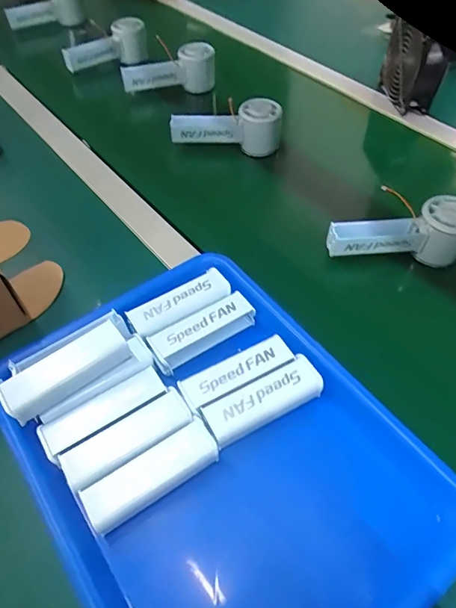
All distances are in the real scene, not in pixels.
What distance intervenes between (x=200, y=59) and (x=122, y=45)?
0.574 feet

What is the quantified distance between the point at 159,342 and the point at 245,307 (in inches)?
3.41

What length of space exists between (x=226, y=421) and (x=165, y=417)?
4.9 centimetres

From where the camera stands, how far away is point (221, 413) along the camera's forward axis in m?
0.34

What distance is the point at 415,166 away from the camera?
2.605 feet

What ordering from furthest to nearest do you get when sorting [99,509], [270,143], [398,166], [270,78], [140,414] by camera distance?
[270,78], [398,166], [270,143], [140,414], [99,509]

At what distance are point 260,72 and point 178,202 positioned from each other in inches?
15.30

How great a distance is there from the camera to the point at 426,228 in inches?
17.79

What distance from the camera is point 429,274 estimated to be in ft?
1.64

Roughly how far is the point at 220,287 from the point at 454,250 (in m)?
0.26

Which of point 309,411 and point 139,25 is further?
point 139,25

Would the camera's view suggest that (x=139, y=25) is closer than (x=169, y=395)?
No

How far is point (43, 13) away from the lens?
0.89 m

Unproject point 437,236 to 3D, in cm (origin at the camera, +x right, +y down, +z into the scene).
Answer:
(22.3, -7.2, 45.2)

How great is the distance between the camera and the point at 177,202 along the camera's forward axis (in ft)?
2.24

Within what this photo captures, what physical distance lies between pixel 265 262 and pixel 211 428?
1.927 feet

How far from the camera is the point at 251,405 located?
343mm

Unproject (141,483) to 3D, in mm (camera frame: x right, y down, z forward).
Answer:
(-63, 131, 308)

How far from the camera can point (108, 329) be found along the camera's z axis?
354mm

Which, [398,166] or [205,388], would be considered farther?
[398,166]

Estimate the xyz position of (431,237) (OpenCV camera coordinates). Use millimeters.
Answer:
(218, -71, 453)

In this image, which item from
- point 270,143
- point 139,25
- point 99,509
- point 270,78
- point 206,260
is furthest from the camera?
point 270,78

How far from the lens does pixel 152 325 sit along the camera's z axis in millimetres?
394
